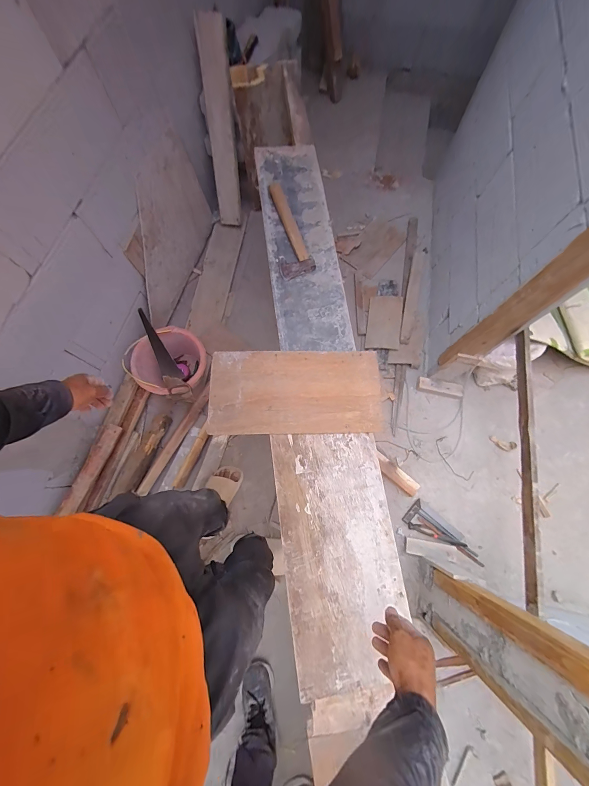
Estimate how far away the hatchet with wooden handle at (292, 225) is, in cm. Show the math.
Edge pixels: (269, 184), (308, 273)
Actual size: about 28.3 cm
Size in the image = sqrt((308 - 269)^2 + (273 - 184)^2) = 97 px
Focal length: about 300 px
Distance = focal length * actual size / size in the image = 300 * 28.3 / 97 = 87.5 cm
